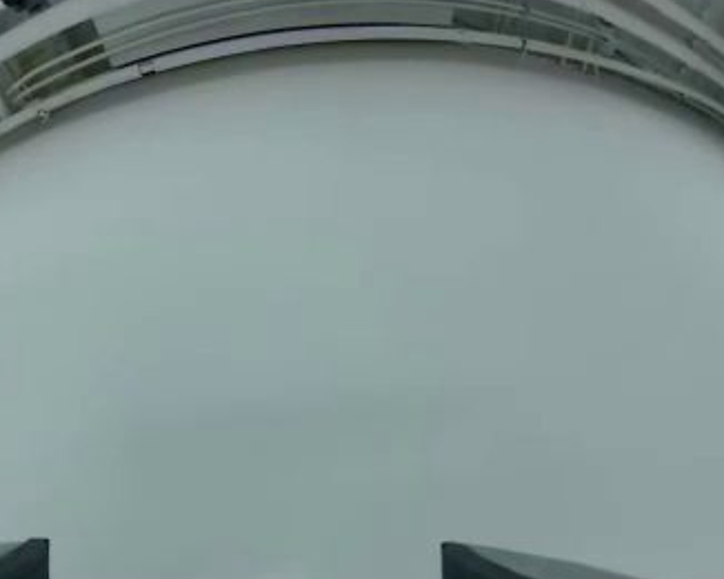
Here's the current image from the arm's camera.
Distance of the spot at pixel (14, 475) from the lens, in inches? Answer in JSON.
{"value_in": 9.7}
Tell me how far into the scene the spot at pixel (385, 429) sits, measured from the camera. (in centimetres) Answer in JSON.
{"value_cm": 39.6}
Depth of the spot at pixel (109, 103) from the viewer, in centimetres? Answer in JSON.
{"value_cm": 95.3}
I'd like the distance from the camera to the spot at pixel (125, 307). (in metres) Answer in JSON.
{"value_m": 0.451}
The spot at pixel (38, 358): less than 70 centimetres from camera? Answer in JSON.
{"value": true}
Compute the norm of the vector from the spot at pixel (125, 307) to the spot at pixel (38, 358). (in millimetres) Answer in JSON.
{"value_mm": 179}
